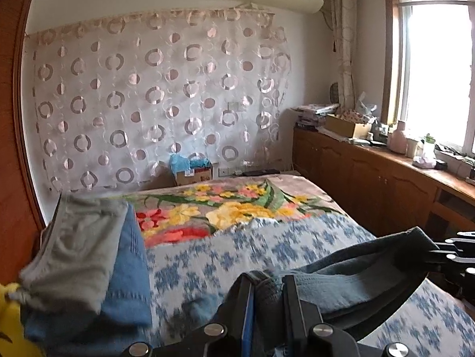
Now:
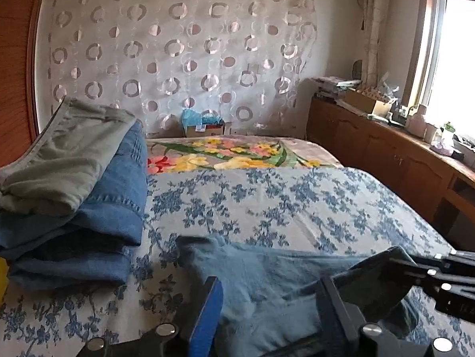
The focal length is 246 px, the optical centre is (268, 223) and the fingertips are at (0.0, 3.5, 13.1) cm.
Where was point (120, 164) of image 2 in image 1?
[124, 261]
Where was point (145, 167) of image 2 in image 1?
[144, 255]
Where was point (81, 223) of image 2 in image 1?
[104, 318]
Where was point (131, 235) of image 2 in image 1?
[144, 321]
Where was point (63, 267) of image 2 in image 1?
[93, 349]
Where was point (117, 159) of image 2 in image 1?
[120, 255]
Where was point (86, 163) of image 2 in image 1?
[97, 269]
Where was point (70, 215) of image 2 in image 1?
[95, 316]
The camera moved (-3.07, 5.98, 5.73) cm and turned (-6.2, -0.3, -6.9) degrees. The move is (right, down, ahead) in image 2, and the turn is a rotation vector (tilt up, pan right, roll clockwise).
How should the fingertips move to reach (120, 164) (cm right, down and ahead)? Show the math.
Match in image 1: (124, 261)
Lens distortion: too large to triangulate
Estimated depth ≈ 22.6 cm
Right of the camera ≈ -16.0 cm
Down from the camera ≈ -6.4 cm
From the fingertips = (right, down, depth) − fingertips = (-16.0, -6.4, 22.6) − (0.0, 3.5, 13.1) = (-16.0, -9.9, 9.5) cm
Would closing now pinch that exact spot? no
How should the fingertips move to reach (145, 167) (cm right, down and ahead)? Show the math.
Match in image 1: (144, 255)
Lens distortion: too large to triangulate
Estimated depth ≈ 26.9 cm
Right of the camera ≈ -15.1 cm
Down from the camera ≈ -6.8 cm
From the fingertips = (right, down, depth) − fingertips = (-15.1, -6.8, 26.9) − (0.0, 3.5, 13.1) = (-15.1, -10.3, 13.8) cm
Would closing now pinch that exact spot? no
